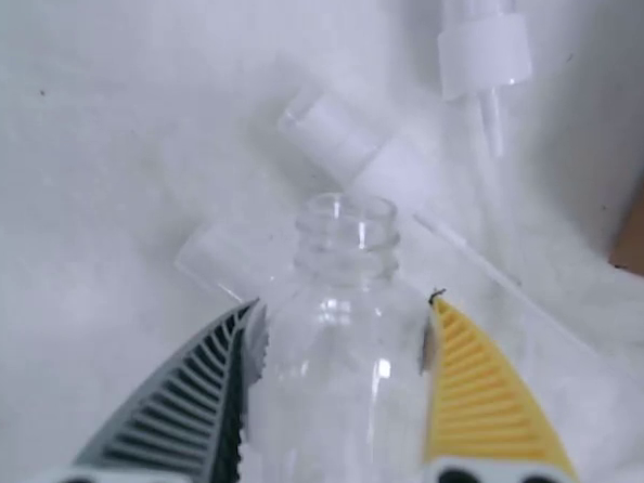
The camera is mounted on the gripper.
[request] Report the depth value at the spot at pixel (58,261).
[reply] Roughly 14 centimeters from the viewpoint.
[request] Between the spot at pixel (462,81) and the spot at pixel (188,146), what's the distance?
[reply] Somewhere around 8 centimeters.
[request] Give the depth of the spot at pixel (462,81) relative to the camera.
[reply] I'd say 13 centimeters.
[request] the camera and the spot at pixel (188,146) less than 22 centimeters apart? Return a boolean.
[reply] True
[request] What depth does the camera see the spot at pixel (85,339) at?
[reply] 15 centimeters.
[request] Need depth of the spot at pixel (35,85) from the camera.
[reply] I'd say 14 centimeters.
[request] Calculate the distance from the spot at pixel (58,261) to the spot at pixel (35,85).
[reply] Roughly 5 centimeters in a straight line.
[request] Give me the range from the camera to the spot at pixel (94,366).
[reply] Looks like 15 centimeters.
